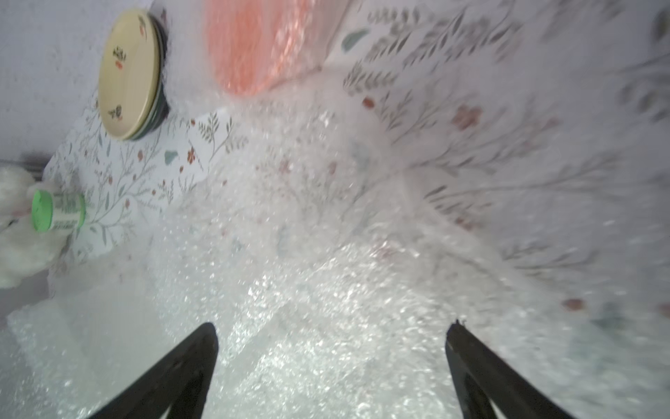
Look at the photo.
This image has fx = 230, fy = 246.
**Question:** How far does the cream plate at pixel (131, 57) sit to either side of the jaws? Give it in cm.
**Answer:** Left: 28.0cm.

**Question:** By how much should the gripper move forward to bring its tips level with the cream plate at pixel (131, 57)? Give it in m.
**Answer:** 0.308m.

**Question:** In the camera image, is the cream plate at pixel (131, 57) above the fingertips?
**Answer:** Yes.

